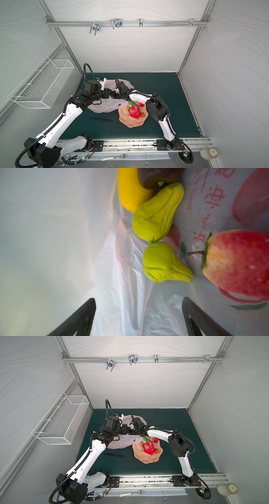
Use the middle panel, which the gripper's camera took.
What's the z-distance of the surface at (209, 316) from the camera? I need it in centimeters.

7.3 centimeters

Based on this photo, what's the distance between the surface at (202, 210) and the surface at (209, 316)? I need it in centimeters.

9.9 centimeters

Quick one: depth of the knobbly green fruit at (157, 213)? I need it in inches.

4.7 inches

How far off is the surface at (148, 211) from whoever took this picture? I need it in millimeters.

122 millimeters

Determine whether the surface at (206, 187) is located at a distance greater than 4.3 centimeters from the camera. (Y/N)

Y

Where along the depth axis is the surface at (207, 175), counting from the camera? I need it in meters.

0.099 meters

